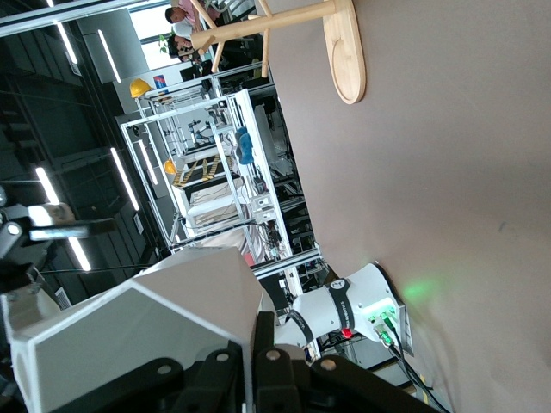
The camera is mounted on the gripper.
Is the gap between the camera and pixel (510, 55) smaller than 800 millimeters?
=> yes
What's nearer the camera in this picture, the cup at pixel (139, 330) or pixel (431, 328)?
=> cup at pixel (139, 330)
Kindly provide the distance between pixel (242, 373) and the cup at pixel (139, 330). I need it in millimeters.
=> 65
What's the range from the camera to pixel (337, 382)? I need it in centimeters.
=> 10.1
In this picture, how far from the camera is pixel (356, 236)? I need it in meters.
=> 1.047
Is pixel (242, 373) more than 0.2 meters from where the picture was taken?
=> no
